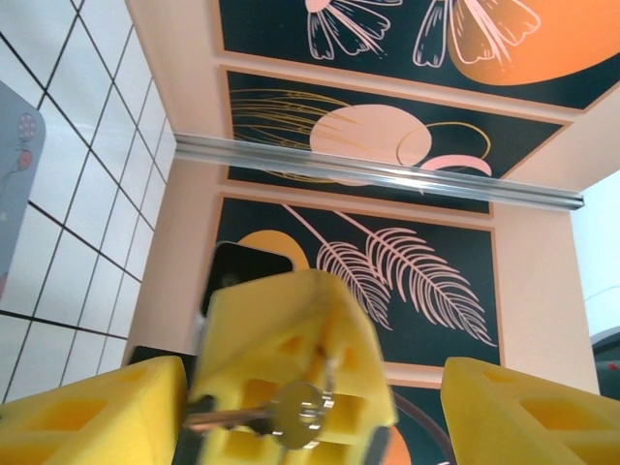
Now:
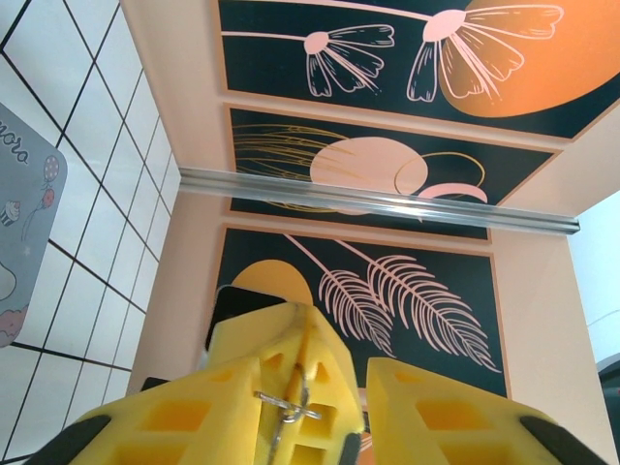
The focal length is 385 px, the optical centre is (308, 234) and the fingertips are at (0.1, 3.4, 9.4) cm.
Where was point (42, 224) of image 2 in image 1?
[19, 187]
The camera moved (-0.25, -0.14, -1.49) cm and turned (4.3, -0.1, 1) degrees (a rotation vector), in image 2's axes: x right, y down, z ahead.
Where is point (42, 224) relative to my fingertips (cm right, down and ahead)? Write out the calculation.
Same point in image 1: (19, 187)
Lens distortion: small
Corrected for the turn = (19, 187) rotated by (-4.3, 0.1, -1) degrees = (21, 221)
Disparity in x = 21 - 42 = -21 px
Pixels from centre = 21 - 308 = -287 px
Depth = (focal length · move right - pixels from centre · move ahead) / disparity = (385 · (-0.25) - (-287) · (-1.49)) / (-21) = (-96.25 - 427.63) / (-21) = -523.88 / (-21) = 24.9 cm
Right of the camera ≈ -17.4 cm
Down from the camera ≈ -0.7 cm
From the fingertips = (right, down, depth) - fingertips = (-17.4, -0.7, 24.9) - (0.1, 3.4, 9.4) = (-17.5, -4.1, 15.5) cm
Would closing now pinch that exact spot? no
